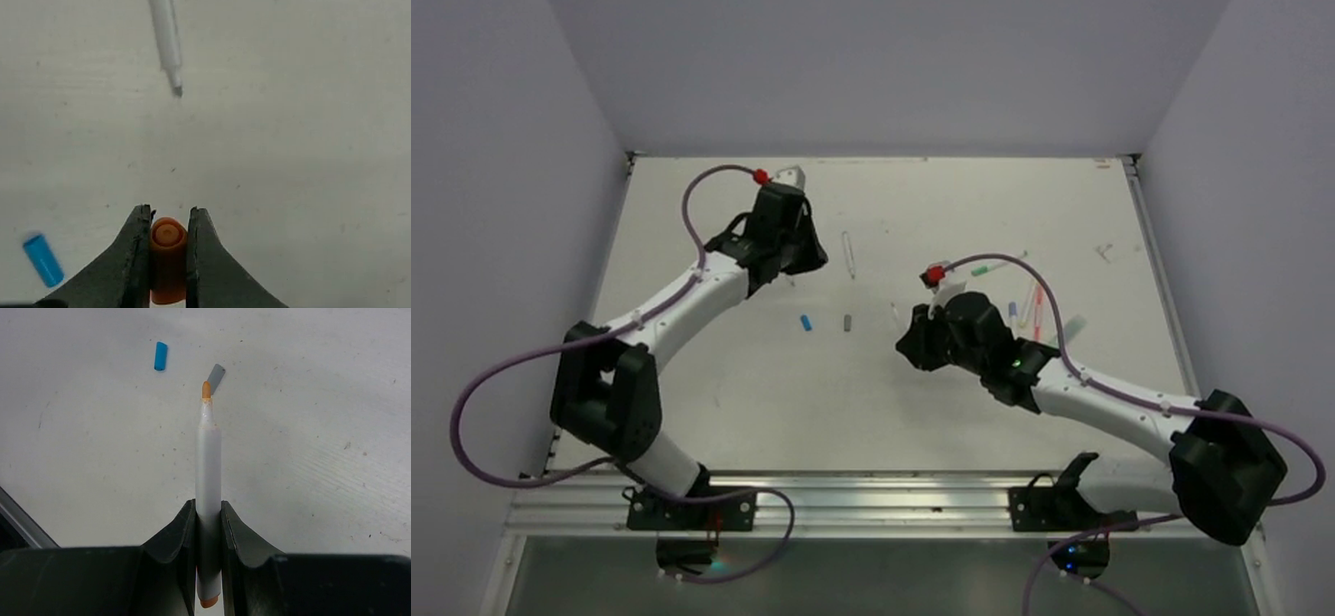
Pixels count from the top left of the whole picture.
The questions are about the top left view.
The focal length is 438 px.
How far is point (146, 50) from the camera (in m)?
0.28
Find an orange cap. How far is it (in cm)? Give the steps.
Location: (168, 254)
Edge pixels: (169, 217), (169, 304)
Span in the image = 304 - 217 = 87 px
Physical span ≈ 2.7 cm
Depth = focal length · physical span / span in the image = 438 · 2.7 / 87 = 13.6 cm
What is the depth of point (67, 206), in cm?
26.9
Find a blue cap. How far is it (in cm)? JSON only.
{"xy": [44, 260], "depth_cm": 25.9}
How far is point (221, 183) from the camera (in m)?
0.31
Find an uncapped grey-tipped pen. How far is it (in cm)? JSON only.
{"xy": [161, 2], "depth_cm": 27.9}
